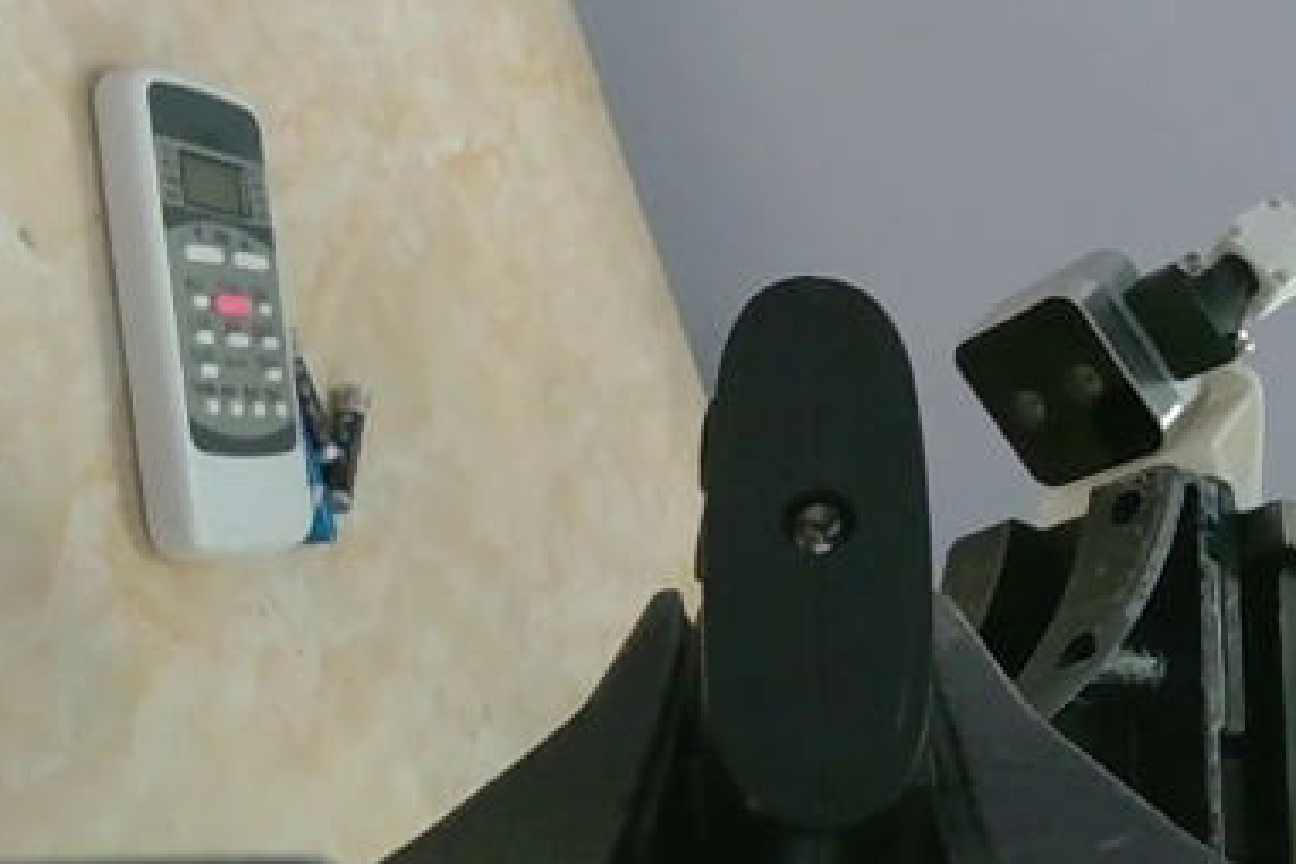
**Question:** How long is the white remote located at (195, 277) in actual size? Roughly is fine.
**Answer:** approximately 13 centimetres

